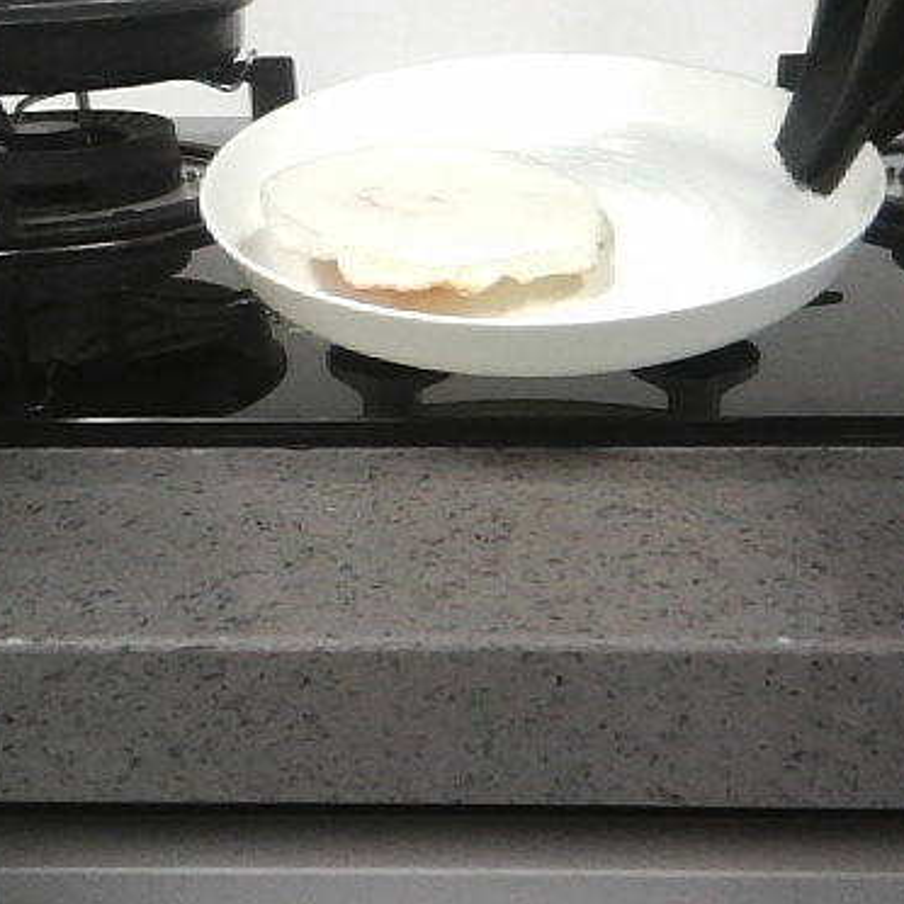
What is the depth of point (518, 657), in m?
0.233
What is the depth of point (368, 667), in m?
0.233
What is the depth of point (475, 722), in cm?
23.9
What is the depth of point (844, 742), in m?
0.239
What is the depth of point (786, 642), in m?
0.231
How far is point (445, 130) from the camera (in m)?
0.403
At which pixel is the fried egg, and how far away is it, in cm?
(462, 202), 42.4 cm
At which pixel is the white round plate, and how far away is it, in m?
(462, 202), 0.424 m
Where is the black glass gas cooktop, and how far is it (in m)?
(32, 268), 0.449 m
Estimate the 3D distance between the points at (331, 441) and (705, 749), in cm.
12.8
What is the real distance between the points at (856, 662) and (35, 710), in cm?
16.3
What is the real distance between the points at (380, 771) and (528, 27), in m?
0.619
